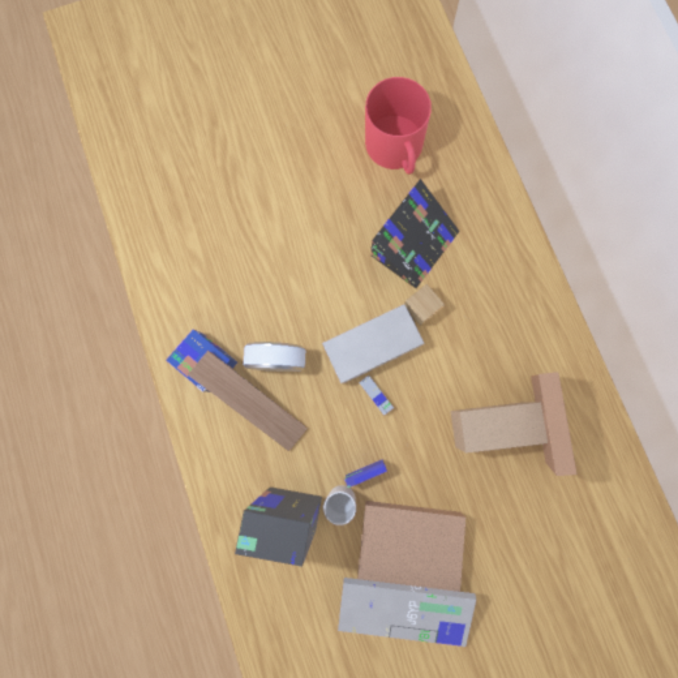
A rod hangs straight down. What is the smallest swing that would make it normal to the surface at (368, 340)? 0 deg
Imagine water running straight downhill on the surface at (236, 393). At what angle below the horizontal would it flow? 18 deg
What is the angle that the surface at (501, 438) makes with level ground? 0 deg
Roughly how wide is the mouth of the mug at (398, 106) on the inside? 0.090 meters
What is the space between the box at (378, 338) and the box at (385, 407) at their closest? 0.006 meters
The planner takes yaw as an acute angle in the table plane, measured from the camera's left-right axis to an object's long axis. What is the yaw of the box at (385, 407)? 53 deg
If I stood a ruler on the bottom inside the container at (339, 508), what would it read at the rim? 0.056 meters
